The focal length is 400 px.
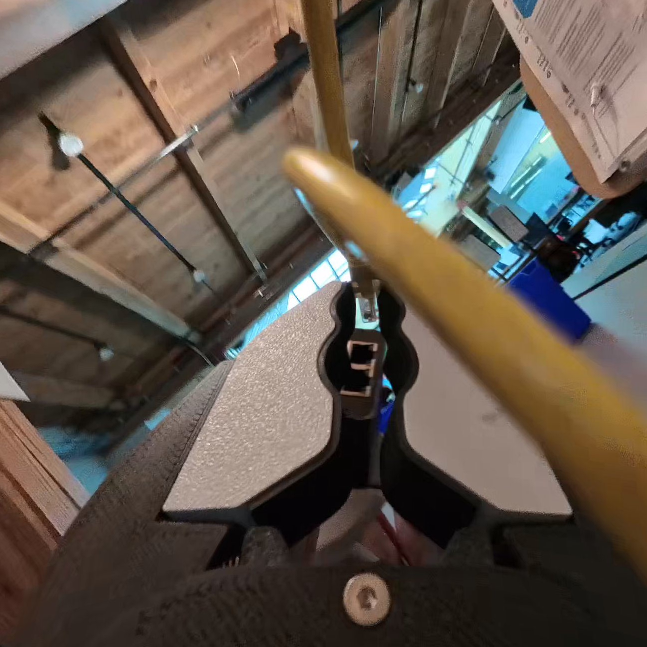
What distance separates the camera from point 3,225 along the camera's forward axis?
2658 millimetres

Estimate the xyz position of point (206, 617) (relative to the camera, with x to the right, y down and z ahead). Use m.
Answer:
(-0.013, 0.035, 0.051)

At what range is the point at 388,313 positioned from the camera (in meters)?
0.118

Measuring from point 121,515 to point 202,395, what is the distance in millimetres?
26

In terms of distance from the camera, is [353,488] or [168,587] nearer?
[168,587]

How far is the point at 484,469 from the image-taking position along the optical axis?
0.067m

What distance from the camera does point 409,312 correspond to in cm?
10.9

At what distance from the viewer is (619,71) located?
345 millimetres

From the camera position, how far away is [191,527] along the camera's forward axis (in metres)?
0.065

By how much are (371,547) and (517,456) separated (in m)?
0.197

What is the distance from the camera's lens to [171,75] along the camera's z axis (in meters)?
2.978

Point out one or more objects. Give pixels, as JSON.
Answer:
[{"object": "yellow cord", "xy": [537, 363]}]

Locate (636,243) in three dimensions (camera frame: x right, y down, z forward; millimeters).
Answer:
(488, -124, 566)

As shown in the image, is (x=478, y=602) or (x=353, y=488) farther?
(x=353, y=488)

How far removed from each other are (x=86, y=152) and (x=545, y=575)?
3565 mm

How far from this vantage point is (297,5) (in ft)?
9.549

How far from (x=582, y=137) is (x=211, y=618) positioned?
0.521 metres
